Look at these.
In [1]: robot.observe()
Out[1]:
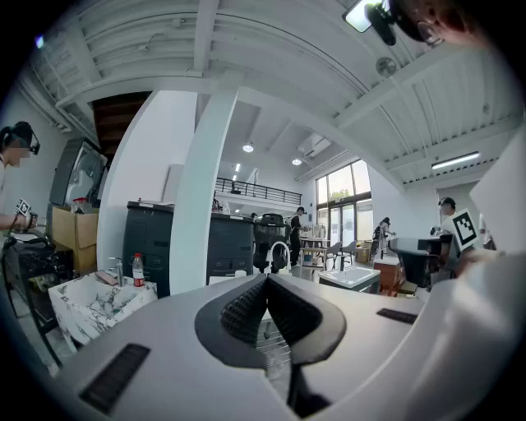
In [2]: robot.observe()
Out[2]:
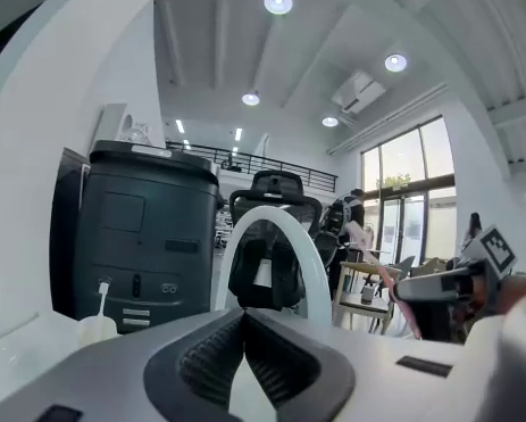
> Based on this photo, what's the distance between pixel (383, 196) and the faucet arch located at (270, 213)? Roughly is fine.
6.3m
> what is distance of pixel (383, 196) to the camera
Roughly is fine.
5.1m
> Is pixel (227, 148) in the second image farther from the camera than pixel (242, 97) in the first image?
Yes
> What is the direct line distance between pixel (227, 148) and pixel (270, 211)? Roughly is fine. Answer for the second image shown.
6.2m
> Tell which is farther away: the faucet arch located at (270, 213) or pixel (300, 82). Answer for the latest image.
Pixel (300, 82)
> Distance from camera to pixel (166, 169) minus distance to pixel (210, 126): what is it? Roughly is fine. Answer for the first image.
0.9m
